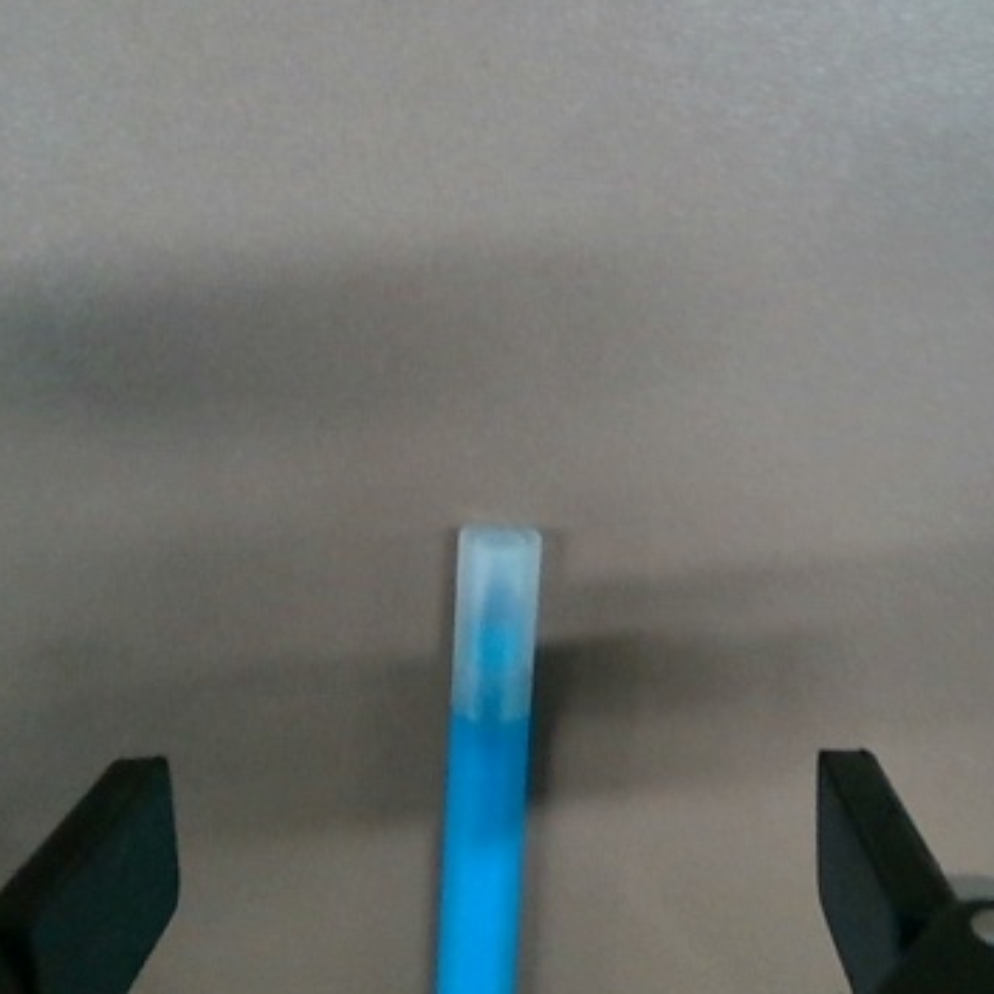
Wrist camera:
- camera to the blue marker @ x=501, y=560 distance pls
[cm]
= 20.0
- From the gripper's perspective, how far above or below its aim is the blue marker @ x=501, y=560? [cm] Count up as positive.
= 2.1
